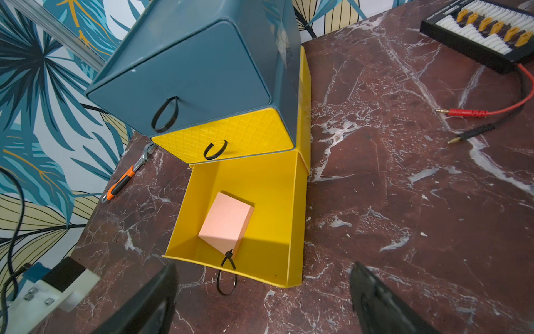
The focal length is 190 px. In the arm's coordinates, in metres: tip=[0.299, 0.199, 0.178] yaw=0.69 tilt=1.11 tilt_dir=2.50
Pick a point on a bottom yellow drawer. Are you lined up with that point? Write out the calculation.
Bottom yellow drawer: at (266, 180)
Spot straight below the gripper: (324, 288)
Offset right in the image ≈ -0.069 m
Offset up in the image ≈ 0.146 m
Image right, in the arm's axes = (cos(yaw), sin(yaw)) = (cos(0.69), sin(0.69)) = (0.771, 0.637)
Image up, in the arm's axes = (-sin(yaw), cos(yaw)) = (-0.637, 0.771)
Move = offset right × image right + offset up × image up = -0.069 × (0.771, 0.637) + 0.146 × (-0.637, 0.771) = (-0.146, 0.069) m
Goal = tip + move = (0.299, 0.199) + (-0.146, 0.069) = (0.153, 0.268) m
Length of the move = √((-0.146)² + 0.069²) = 0.161 m
Lined up (within 0.02 m)? 0.161 ≥ 0.02, so no
